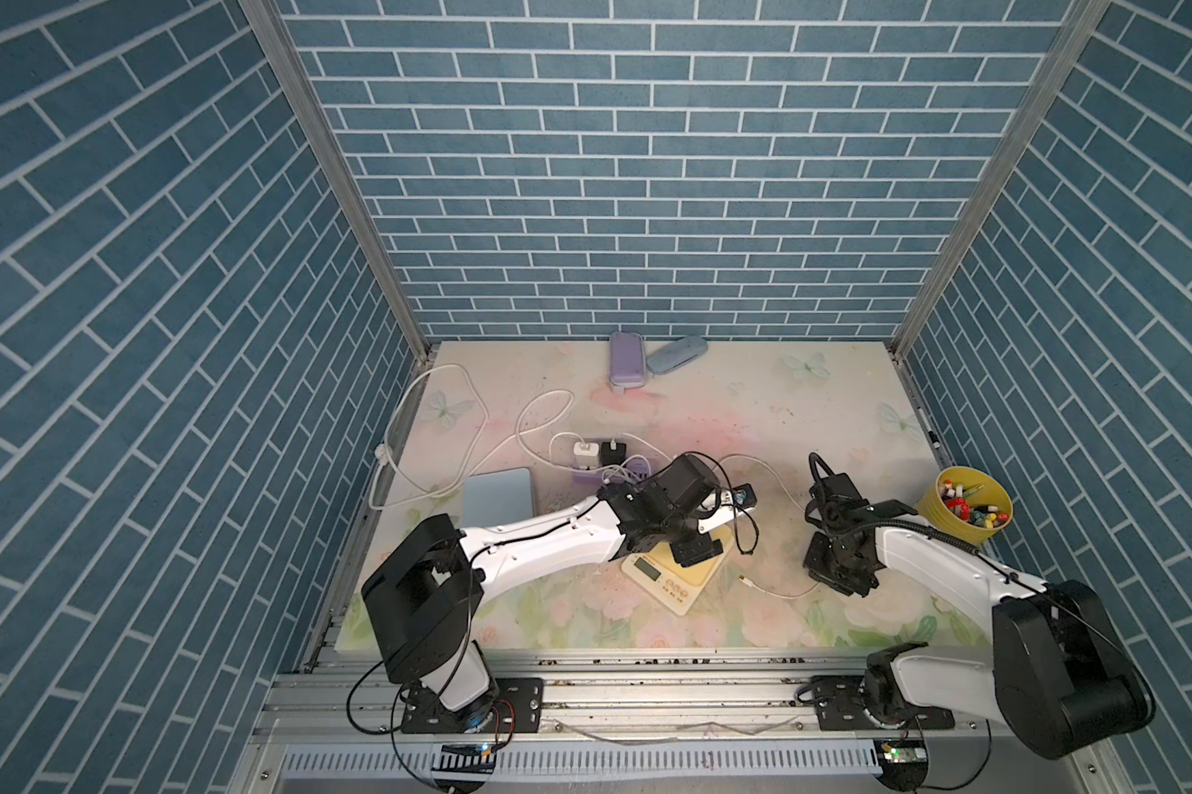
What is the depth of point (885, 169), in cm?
93.6
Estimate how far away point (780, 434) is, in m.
1.092
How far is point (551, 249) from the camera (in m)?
1.063
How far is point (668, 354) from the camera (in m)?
1.194
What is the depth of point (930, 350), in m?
1.170
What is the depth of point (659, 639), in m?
0.814
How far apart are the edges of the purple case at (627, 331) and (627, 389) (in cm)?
16.7
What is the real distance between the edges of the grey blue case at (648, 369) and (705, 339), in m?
0.164
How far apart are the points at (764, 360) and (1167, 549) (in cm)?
74.2
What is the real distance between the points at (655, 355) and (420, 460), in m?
0.562
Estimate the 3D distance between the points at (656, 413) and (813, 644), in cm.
52.5
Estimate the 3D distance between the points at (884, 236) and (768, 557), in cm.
69.2
